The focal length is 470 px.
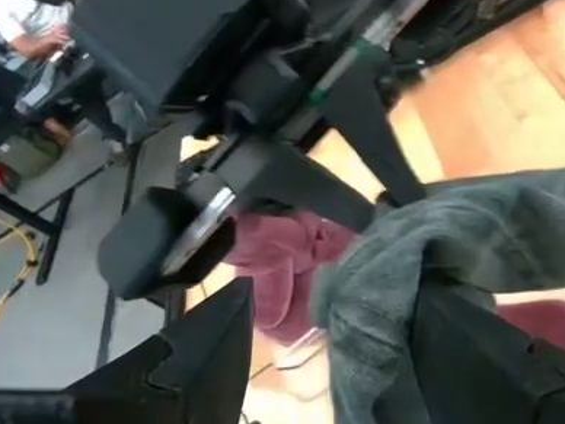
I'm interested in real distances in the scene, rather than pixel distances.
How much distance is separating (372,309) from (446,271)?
0.022 metres

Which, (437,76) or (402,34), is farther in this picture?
(437,76)

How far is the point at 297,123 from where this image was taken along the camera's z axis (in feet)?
0.611

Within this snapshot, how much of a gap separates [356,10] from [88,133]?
376.4 centimetres

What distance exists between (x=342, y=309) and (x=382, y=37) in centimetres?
11.4

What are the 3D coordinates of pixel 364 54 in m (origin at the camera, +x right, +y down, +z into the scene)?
(0.030, -0.057, 0.169)

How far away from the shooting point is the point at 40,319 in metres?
2.543

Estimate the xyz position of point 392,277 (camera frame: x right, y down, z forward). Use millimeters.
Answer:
(25, 15, 105)

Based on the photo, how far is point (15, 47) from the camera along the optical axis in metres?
2.339

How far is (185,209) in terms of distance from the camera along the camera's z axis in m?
0.185

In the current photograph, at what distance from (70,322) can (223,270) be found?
2.010 metres

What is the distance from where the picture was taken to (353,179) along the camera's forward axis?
2.003 feet

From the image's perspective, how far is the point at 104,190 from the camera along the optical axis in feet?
9.749

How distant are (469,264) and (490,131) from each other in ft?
1.536

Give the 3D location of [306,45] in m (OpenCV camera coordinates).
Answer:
(0.009, -0.060, 0.172)

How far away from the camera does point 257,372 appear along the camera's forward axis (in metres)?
0.536

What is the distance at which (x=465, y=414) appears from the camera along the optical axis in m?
0.076

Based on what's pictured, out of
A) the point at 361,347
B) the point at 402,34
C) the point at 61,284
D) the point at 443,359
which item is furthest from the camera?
the point at 61,284

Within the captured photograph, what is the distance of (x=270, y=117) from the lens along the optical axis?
0.174 m

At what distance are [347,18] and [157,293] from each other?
0.132m

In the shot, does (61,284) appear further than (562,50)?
Yes

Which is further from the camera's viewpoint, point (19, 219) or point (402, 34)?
point (19, 219)

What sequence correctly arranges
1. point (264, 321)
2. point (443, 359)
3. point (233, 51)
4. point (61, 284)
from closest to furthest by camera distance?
point (443, 359) < point (233, 51) < point (264, 321) < point (61, 284)
